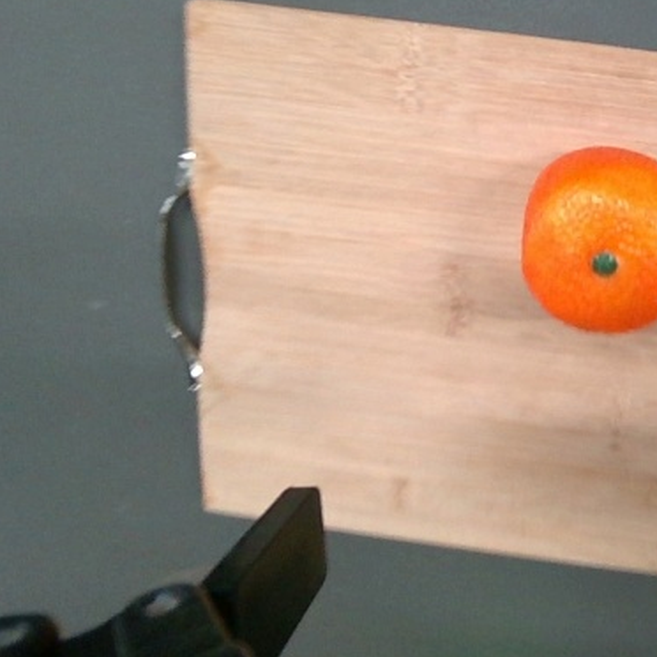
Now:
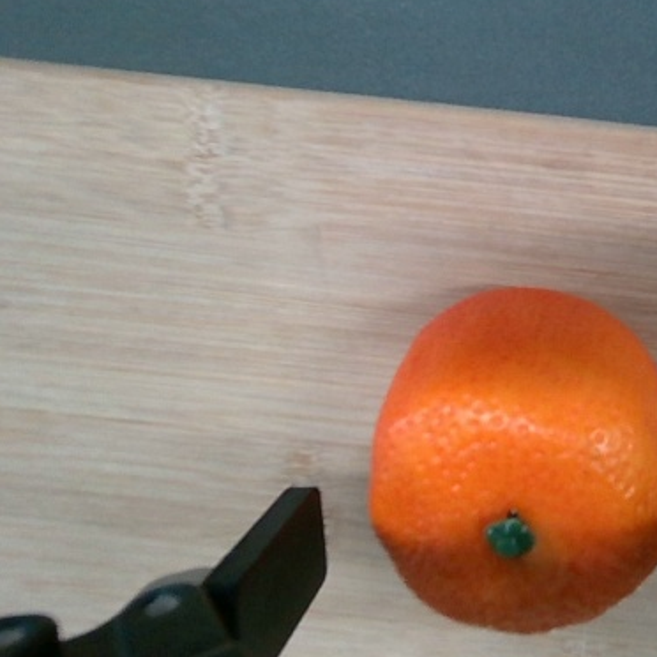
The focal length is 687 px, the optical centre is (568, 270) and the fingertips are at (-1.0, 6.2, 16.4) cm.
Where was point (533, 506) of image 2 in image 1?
[618, 246]
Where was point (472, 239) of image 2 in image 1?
[571, 121]
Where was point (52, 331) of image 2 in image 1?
[302, 179]
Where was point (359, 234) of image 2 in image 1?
[501, 117]
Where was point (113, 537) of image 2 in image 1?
[323, 322]
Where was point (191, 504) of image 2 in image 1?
[378, 298]
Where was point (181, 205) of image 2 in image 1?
[391, 98]
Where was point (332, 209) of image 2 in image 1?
[485, 101]
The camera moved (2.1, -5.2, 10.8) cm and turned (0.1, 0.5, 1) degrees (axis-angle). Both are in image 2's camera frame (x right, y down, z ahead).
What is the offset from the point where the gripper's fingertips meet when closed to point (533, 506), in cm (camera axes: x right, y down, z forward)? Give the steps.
Match in image 1: (618, 246)
Lens distortion: small
With the camera's turn undone = (618, 246) rotated by (-0.1, -0.5, -1) degrees = (612, 246)
Shift in y = 246 - 506 = -260 px
Pixels from centre = 246 - 270 = -24 px
Depth = (focal length * move down - pixels from centre * move ahead) / shift = (687 * (-5.2) - (-24) * 10.8) / (-260) = (-3572.4 - (-259.2)) / (-260) = -3313.2 / (-260) = 12.7 cm
Right of the camera = (x - centre x) * depth / focal length = (533 - 568) * 12.7 / 687 = -0.6 cm
Down from the camera = (y - centre y) * depth / focal length = (506 - 270) * 12.7 / 687 = 4.4 cm
Offset = (right, down, depth) - fingertips = (-0.6, 4.4, 12.7) - (-1.0, 6.2, 16.4) = (0.4, -1.8, -3.7) cm
Between the fingers? no
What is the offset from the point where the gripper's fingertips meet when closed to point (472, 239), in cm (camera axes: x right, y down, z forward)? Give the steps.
Match in image 1: (571, 121)
Lens distortion: small
With the camera's turn undone = (571, 121) rotated by (-0.1, -0.5, -1) degrees = (562, 122)
Shift in y = 122 - 239 = -117 px
Pixels from centre = 122 - 270 = -148 px
Depth = (focal length * move down - pixels from centre * move ahead) / shift = (687 * (-5.2) - (-148) * 10.8) / (-117) = (-3572.4 - (-1598.4)) / (-117) = -1974 / (-117) = 16.9 cm
Right of the camera = (x - centre x) * depth / focal length = (472 - 568) * 16.9 / 687 = -2.4 cm
Down from the camera = (y - centre y) * depth / focal length = (239 - 270) * 16.9 / 687 = -0.8 cm
Offset = (right, down, depth) - fingertips = (-2.4, -0.8, 16.9) - (-1.0, 6.2, 16.4) = (-1.4, -7.0, 0.5) cm
Between the fingers? no
